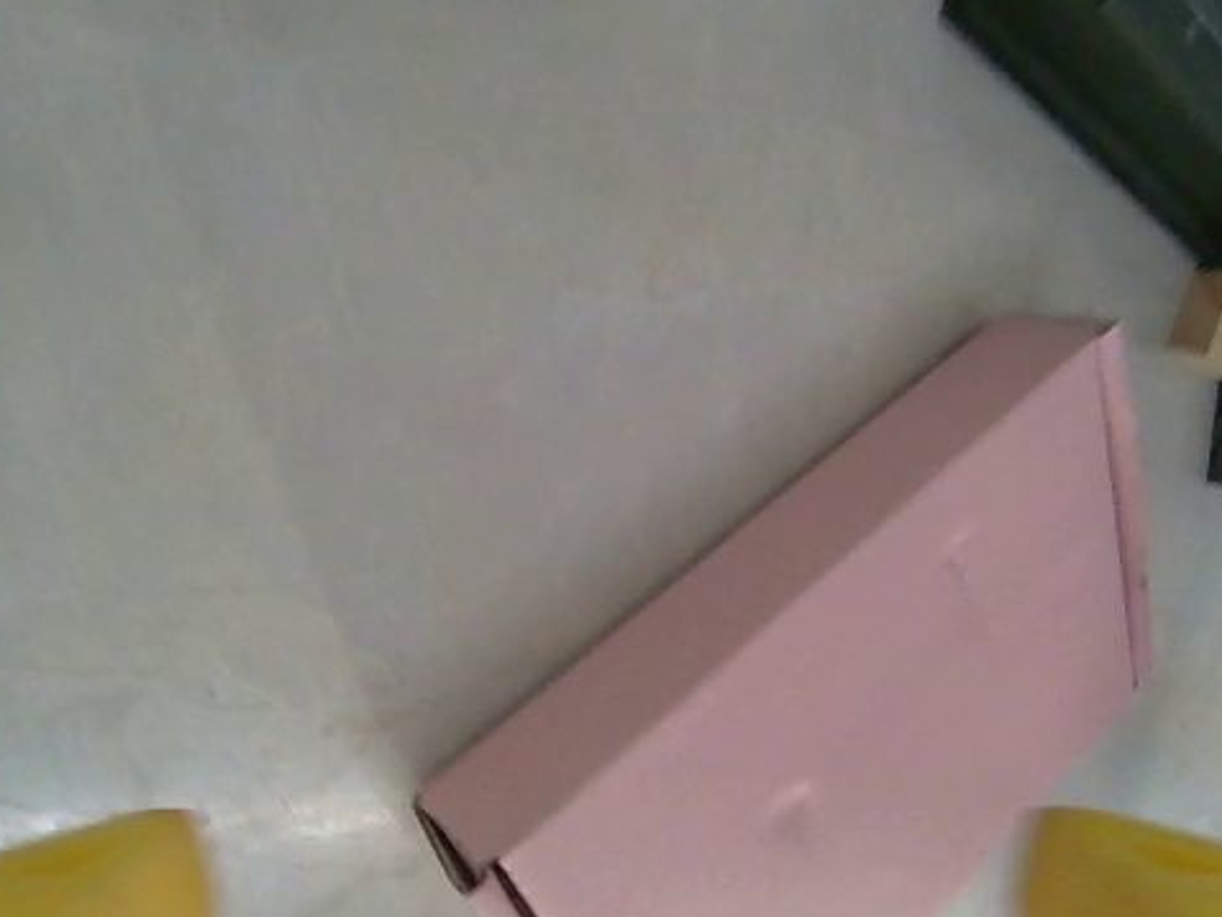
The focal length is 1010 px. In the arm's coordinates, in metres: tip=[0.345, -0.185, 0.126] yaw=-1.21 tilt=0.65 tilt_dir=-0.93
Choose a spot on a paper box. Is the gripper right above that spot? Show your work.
Paper box: at (849, 767)
Where the gripper would land: (245, 549)
Offset right in the picture ≈ 0.123 m
Offset up in the picture ≈ -0.072 m
Picture right, in the arm's axes = (cos(yaw), sin(yaw)) = (cos(-1.21), sin(-1.21)) = (0.353, -0.936)
Picture up, in the arm's axes = (-sin(yaw), cos(yaw)) = (0.936, 0.353)
Move = offset right * picture right + offset up * picture up = 0.123 * (0.353, -0.936) + (-0.072) * (0.936, 0.353) = (-0.024, -0.141) m
New position = tip + move = (0.345, -0.185) + (-0.024, -0.141) = (0.321, -0.326) m
Length of the move = sqrt((-0.024)^2 + (-0.141)^2) = 0.143 m
Lined up (within 0.02 m)? 0.143 >= 0.02, so no
